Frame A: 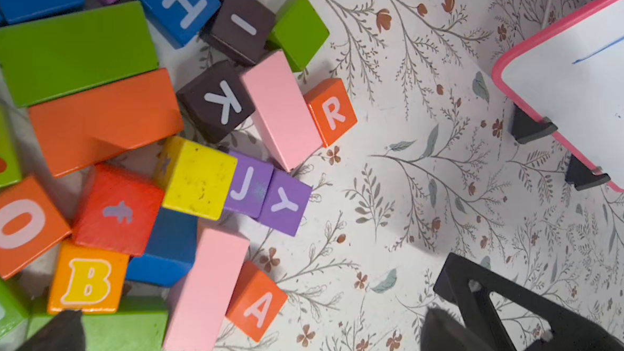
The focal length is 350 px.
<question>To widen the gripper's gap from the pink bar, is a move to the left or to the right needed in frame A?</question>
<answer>right</answer>
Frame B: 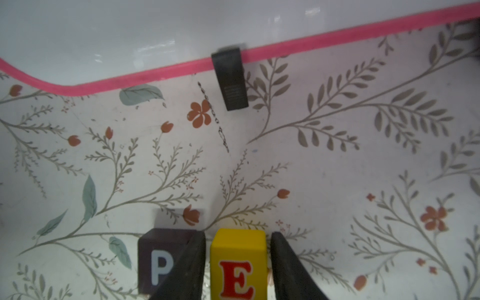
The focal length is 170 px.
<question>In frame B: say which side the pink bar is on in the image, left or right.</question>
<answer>left</answer>
